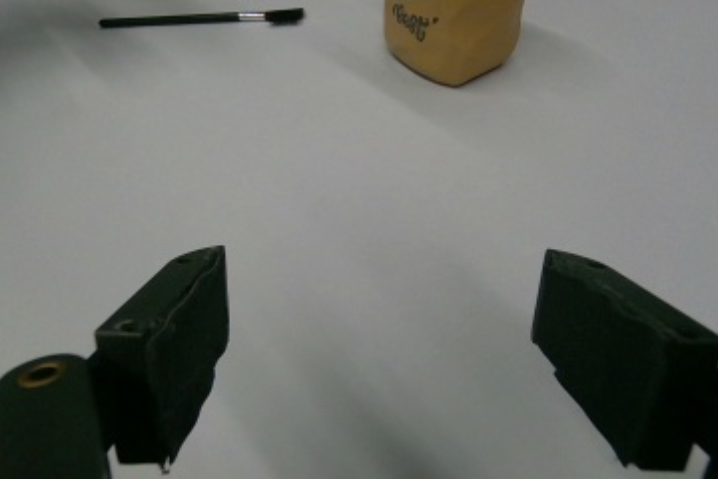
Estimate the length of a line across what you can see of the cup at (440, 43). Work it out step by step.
Physical span ≈ 7.6 cm
Edges: (387, 43), (515, 43)
Apparent span = 515 − 387 = 128 px
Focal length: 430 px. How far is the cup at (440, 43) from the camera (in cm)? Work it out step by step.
Distance from the camera = focal length × physical span ÷ apparent span = 430 × 7.6 ÷ 128 = 25.5 cm
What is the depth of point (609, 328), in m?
0.077
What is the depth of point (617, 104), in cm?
23.9
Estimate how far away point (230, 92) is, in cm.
27.3
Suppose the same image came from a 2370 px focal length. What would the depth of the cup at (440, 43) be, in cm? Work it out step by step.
Distance from the camera = focal length × physical span ÷ apparent span = 2370 × 7.6 ÷ 128 = 140.7 cm
